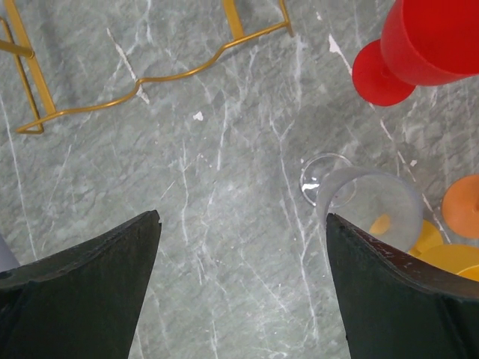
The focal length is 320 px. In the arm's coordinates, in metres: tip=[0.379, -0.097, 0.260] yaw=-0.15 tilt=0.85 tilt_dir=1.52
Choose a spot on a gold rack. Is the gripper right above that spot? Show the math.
Gold rack: pixel (20, 48)
Spot straight below the gripper: (271, 186)
Error right in the image ≈ -0.270 m
Error up in the image ≈ 0.150 m
Image right, in the arm's axes = (cos(yaw), sin(yaw)) = (cos(-0.15), sin(-0.15)) = (0.989, -0.149)
Image up, in the arm's axes = (-sin(yaw), cos(yaw)) = (0.149, 0.989)
Move = error right × image right + error up × image up = -0.270 × (0.989, -0.149) + 0.150 × (0.149, 0.989) = (-0.245, 0.189) m
Target = tip + move = (0.379, -0.097) + (-0.245, 0.189) = (0.134, 0.092) m
Length of the move = √((-0.245)² + 0.189²) = 0.309 m
Lined up (within 0.02 m)? 0.309 ≥ 0.02, so no
